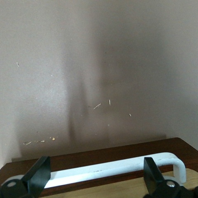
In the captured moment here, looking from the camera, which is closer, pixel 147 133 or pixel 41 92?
pixel 41 92

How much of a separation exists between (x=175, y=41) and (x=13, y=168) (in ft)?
1.20

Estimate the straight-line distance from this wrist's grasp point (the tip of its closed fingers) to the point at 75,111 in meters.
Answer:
0.14

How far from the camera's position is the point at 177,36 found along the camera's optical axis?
0.29m

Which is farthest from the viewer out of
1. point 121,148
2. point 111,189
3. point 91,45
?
point 121,148

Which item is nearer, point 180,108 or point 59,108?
point 59,108

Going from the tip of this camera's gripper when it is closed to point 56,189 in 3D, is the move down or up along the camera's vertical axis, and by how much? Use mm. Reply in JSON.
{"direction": "down", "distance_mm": 44}

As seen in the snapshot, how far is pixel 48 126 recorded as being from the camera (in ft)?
0.96

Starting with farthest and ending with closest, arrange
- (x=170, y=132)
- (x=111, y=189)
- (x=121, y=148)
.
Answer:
(x=170, y=132) > (x=121, y=148) > (x=111, y=189)

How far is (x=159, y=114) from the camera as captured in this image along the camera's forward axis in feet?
1.02

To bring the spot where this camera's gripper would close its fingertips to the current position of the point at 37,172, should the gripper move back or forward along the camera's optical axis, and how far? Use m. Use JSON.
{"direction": "back", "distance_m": 0.035}

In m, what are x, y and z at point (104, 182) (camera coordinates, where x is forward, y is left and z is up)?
(0.194, -0.006, -0.103)

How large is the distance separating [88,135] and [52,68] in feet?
0.45

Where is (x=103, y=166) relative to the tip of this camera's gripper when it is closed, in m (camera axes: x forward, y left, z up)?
(0.007, -0.007, -0.008)

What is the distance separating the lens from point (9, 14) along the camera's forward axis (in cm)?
25.4

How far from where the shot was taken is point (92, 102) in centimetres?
29.2

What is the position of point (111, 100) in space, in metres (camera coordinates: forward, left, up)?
(0.295, -0.024, -0.002)

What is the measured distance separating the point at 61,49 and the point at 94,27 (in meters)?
0.07

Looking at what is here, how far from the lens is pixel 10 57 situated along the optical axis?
0.27 metres

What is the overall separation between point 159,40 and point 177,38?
35 millimetres

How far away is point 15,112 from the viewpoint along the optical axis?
0.28 meters

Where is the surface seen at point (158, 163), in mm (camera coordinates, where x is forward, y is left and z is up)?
(172, -66, -71)

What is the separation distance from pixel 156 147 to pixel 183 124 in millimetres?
85

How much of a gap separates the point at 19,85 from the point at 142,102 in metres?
0.22

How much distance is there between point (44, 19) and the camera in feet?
0.85

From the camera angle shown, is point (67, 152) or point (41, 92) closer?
point (41, 92)

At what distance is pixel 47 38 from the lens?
26.5 cm
